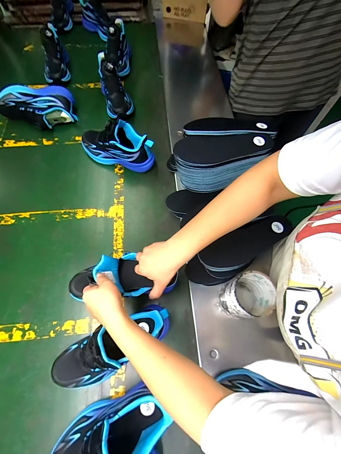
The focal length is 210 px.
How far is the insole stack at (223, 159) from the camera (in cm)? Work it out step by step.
Edges: (172, 153), (272, 150)
True size across the view ≈ 26.0 cm
Apparent size = √((272 − 172)² + (153 − 150)²) = 100 px
Distance from the camera = focal length × true size / apparent size = 210 × 26.0 / 100 = 54.6 cm
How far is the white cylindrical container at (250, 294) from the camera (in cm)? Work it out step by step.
Edges: (219, 294), (276, 294)
True size across the view ≈ 12.0 cm
Apparent size = 276 − 219 = 57 px
Distance from the camera = focal length × true size / apparent size = 210 × 12.0 / 57 = 44.2 cm
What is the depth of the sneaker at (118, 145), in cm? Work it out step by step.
Edges: (81, 139), (154, 156)
True size across the view ≈ 23.1 cm
Apparent size = √((154 − 81)² + (156 − 139)²) = 75 px
Distance from the camera = focal length × true size / apparent size = 210 × 23.1 / 75 = 64.7 cm
